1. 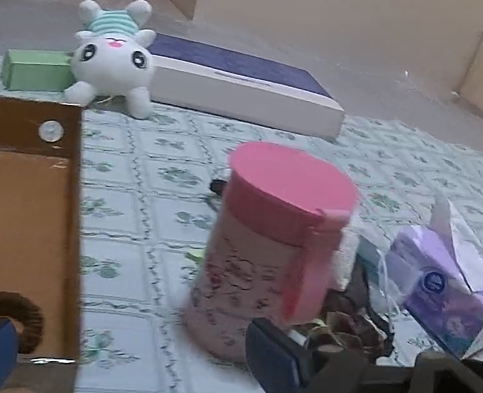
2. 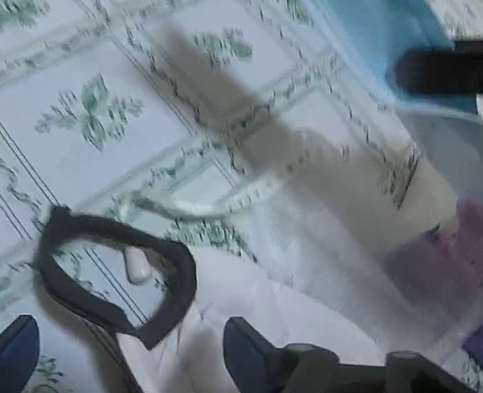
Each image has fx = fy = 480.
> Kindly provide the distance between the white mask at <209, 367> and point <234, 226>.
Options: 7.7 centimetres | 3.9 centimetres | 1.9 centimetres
7.7 centimetres
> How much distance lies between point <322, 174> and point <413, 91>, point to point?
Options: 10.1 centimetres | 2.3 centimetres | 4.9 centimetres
10.1 centimetres
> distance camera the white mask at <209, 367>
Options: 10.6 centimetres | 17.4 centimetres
17.4 centimetres
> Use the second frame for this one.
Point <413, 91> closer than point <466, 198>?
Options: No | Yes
Yes
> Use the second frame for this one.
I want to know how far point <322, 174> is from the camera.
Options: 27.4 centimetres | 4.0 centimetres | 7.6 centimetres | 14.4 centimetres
27.4 centimetres
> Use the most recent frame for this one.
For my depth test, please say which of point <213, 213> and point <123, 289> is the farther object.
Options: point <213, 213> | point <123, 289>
point <213, 213>
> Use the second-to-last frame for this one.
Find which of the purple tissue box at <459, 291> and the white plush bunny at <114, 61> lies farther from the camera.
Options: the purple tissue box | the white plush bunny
the white plush bunny
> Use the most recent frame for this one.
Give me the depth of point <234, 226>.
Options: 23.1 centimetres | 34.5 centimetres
23.1 centimetres
